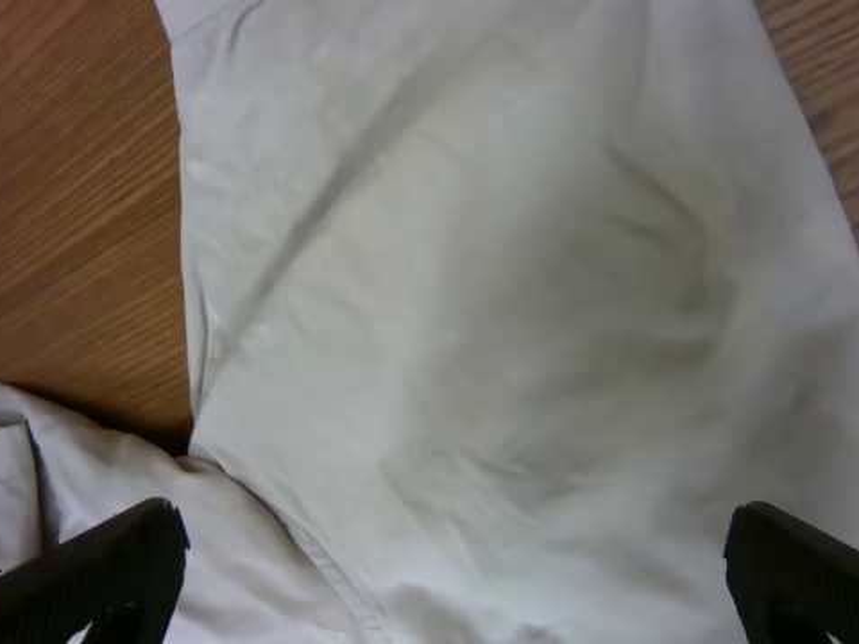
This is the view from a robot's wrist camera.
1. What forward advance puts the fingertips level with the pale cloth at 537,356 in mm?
136 millimeters.
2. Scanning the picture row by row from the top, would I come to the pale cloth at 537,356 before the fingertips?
Yes.
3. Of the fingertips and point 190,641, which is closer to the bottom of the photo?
Point 190,641.
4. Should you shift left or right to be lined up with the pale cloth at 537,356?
Right.
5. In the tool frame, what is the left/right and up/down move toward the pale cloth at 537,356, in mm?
33 millimeters to the right / 40 millimeters down.
